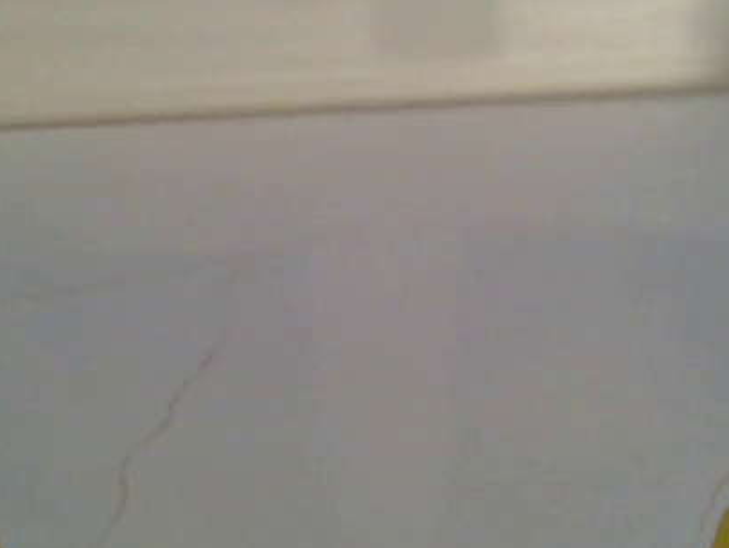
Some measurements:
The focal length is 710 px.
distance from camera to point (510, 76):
48.2cm
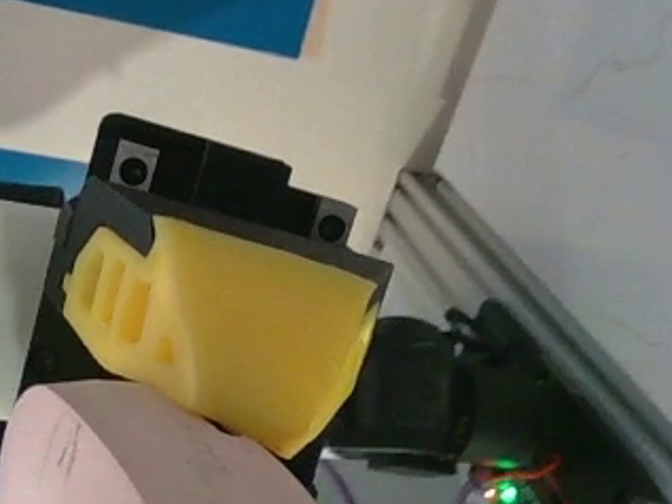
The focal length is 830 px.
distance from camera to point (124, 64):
67.5cm
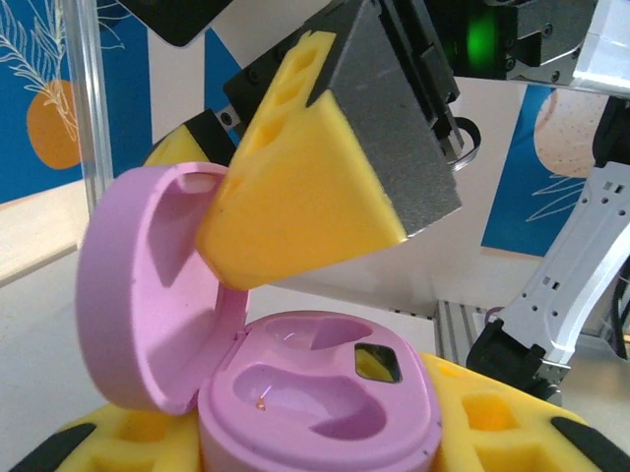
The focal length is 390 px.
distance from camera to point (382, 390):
6.6cm
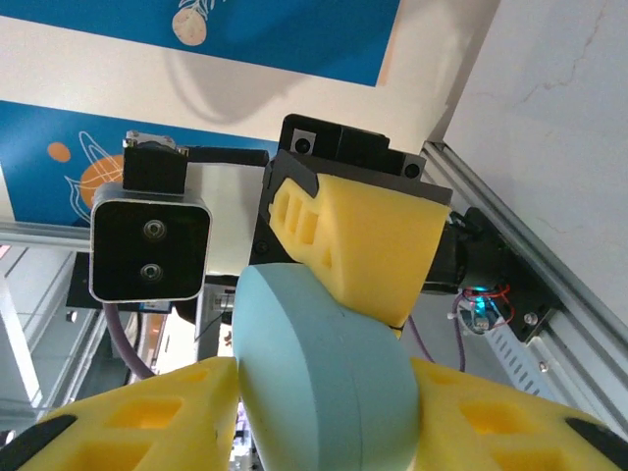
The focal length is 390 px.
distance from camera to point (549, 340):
40.8cm
